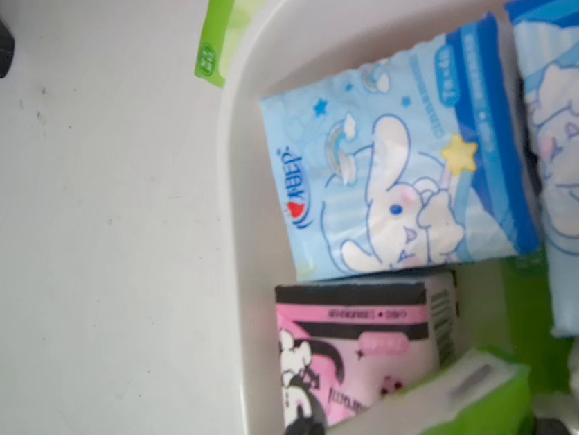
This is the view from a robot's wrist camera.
**How far does the camera sit from point [426, 225] in inches? Return JSON.**
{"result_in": 4.4}

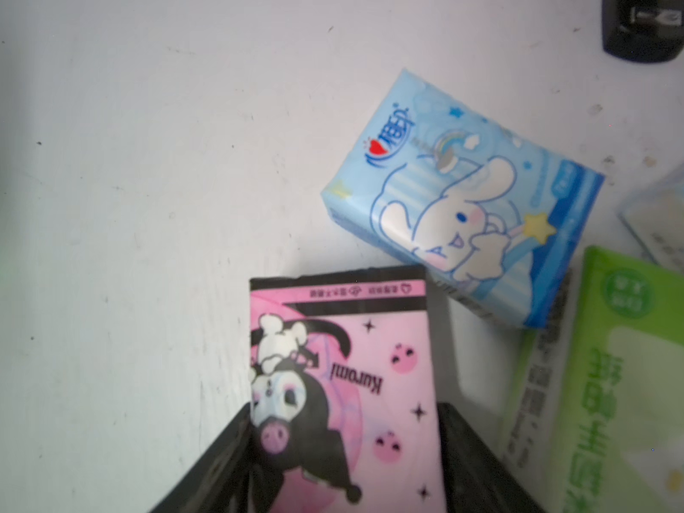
**How far does the camera sit from point [17, 124] in inches? Return JSON.**
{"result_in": 5.3}

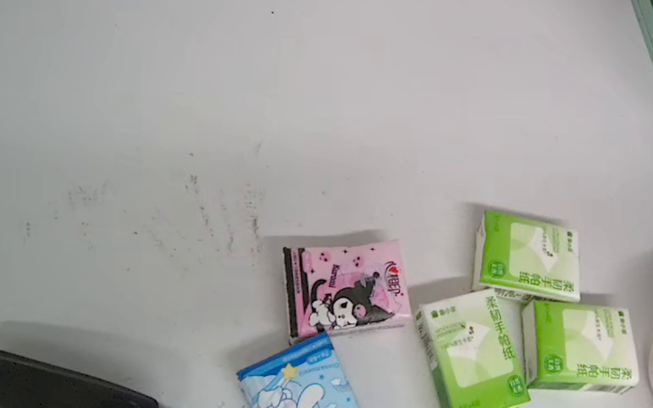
**How far does the camera sit from point [309, 320] in inches? Return JSON.**
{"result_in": 13.9}

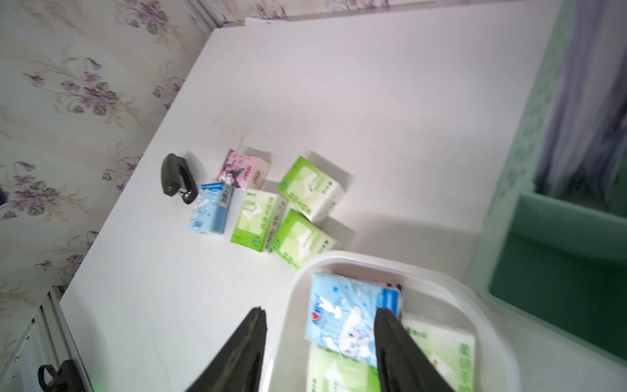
**How far does the camera sit from point [385, 312] in inches? Return JSON.**
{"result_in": 3.5}

